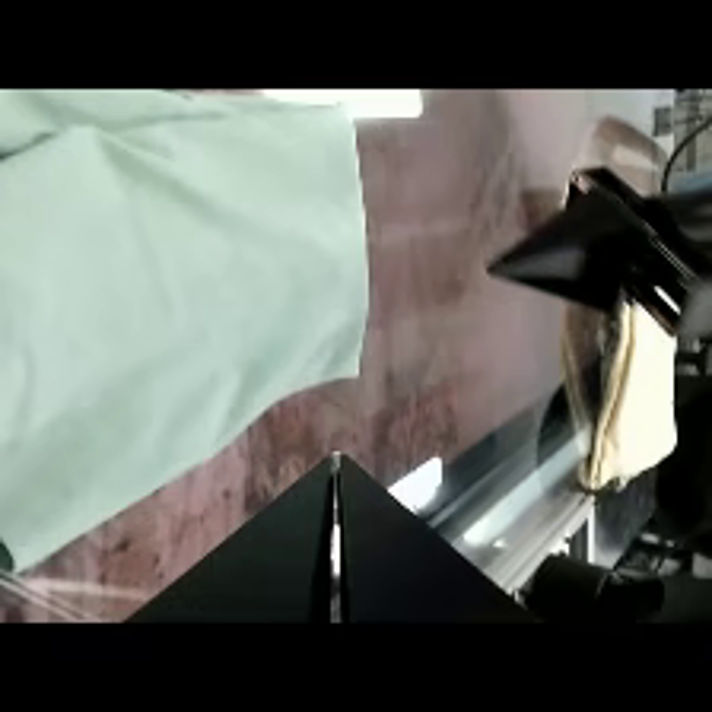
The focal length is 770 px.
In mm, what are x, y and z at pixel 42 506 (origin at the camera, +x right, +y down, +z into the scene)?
(-139, 67, 368)

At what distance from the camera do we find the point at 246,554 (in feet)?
0.40

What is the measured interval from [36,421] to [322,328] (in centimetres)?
21.9

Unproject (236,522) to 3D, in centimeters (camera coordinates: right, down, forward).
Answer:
(-1.6, 2.7, 13.1)

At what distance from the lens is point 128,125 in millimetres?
390

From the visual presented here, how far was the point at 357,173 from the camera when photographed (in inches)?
21.29

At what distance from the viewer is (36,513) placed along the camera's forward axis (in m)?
0.37

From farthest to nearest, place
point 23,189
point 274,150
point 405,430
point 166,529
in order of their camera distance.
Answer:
1. point 405,430
2. point 274,150
3. point 23,189
4. point 166,529

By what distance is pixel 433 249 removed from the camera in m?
0.66

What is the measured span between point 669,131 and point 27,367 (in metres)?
1.07

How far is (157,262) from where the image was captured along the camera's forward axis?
40.1 centimetres

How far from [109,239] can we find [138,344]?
5.6 centimetres

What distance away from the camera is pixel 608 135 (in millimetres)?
944

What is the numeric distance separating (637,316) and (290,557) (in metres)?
0.91

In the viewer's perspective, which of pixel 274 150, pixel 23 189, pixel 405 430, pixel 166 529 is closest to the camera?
pixel 166 529

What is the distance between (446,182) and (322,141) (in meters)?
0.19

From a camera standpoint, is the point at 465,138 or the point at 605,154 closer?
the point at 465,138

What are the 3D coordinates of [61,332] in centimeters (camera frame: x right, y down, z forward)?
(-12.8, -1.7, 36.1)

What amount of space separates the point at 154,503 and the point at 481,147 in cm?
45.7

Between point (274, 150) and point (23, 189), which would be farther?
point (274, 150)

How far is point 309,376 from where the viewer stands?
1.747 feet

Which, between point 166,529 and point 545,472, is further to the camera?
point 545,472

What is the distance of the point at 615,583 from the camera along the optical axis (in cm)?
82.6
